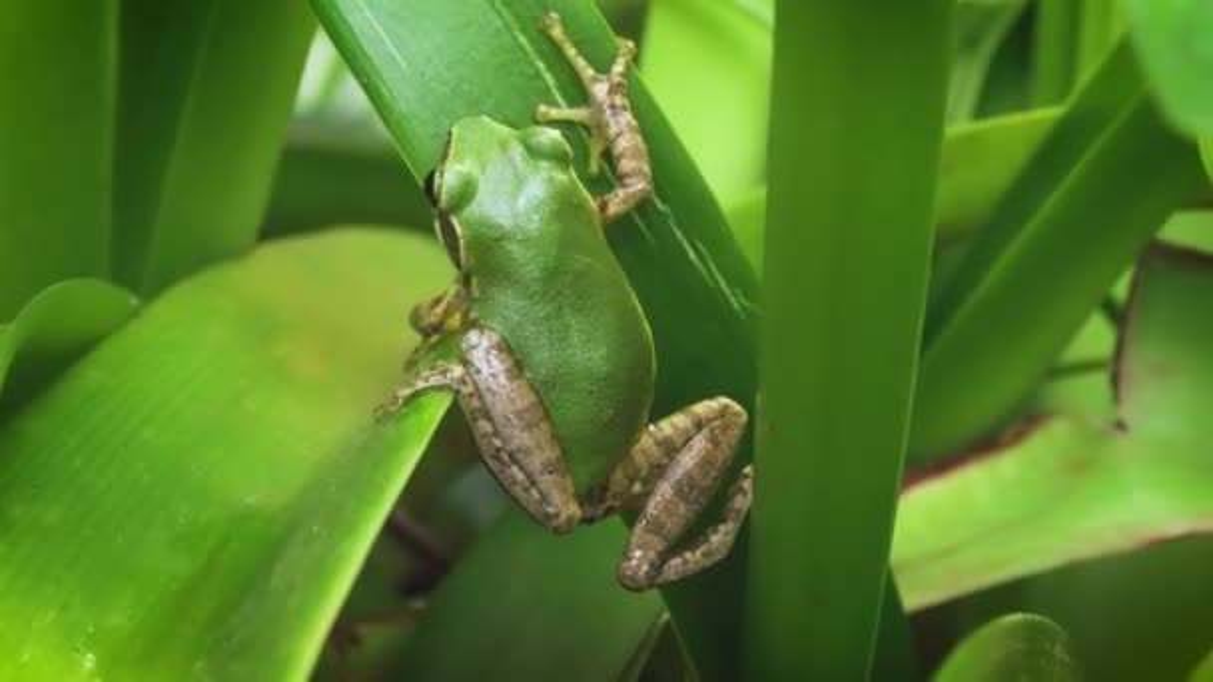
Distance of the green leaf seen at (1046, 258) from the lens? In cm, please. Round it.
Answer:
23
